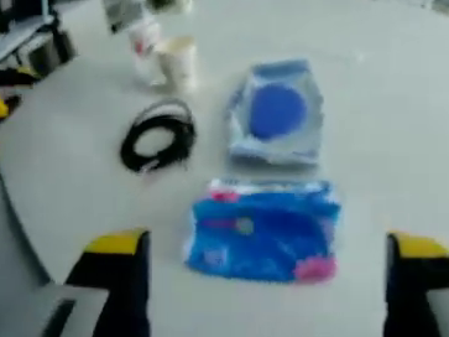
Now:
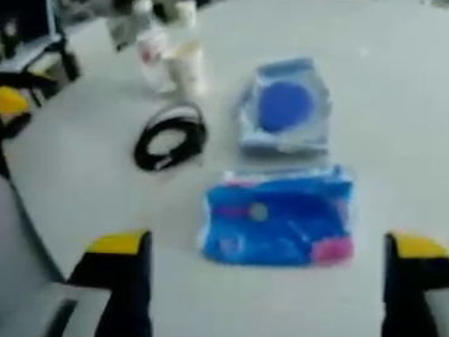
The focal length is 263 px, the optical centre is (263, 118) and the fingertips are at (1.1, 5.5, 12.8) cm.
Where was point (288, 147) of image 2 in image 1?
[277, 159]
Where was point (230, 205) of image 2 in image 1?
[216, 217]
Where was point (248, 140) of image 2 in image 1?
[236, 147]
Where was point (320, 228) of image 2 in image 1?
[305, 246]
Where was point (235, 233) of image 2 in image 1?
[220, 246]
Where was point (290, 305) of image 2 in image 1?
[272, 319]
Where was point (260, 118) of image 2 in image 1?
[250, 123]
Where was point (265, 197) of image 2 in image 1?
[251, 212]
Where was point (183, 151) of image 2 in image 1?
[170, 154]
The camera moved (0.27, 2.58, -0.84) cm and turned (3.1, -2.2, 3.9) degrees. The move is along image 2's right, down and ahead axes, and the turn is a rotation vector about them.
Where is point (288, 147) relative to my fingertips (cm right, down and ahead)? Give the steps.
Match in image 1: (277, 159)
Lens distortion: small
With the camera's turn undone = (277, 159) rotated by (-3.1, 2.2, -3.9) degrees = (291, 172)
Parallax in y = 172 - 147 = 25 px
Pixels from centre = 172 - 118 = 54 px
Depth = (focal length · move down - pixels from centre · move ahead) / parallax = (263 · 2.58 - 54 · (-0.84)) / 25 = (678.54 - (-45.36)) / 25 = 723.9 / 25 = 29.0 cm
Right of the camera = (x - centre x) · depth / focal length = (288 - 263) · 29.0 / 263 = 2.8 cm
Down from the camera = (y - centre y) · depth / focal length = (147 - 118) · 29.0 / 263 = 3.2 cm
Offset = (right, down, depth) - fingertips = (2.8, 3.2, 29.0) - (1.1, 5.5, 12.8) = (1.7, -2.3, 16.2) cm
Between the fingers? no
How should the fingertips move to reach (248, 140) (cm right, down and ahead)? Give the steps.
Match in image 1: (236, 147)
Lens distortion: small
With the camera's turn undone = (236, 147) rotated by (-3.1, 2.2, -3.9) degrees = (249, 163)
Parallax in y = 163 - 140 = 23 px
Pixels from centre = 163 - 118 = 45 px
Depth = (focal length · move down - pixels from centre · move ahead) / parallax = (263 · 2.58 - 45 · (-0.84)) / 23 = (678.54 - (-37.8)) / 23 = 716.34 / 23 = 31.1 cm
Right of the camera = (x - centre x) · depth / focal length = (248 - 263) · 31.1 / 263 = -1.8 cm
Down from the camera = (y - centre y) · depth / focal length = (140 - 118) · 31.1 / 263 = 2.6 cm
Offset = (right, down, depth) - fingertips = (-1.8, 2.6, 31.1) - (1.1, 5.5, 12.8) = (-2.9, -2.9, 18.3) cm
Between the fingers? no
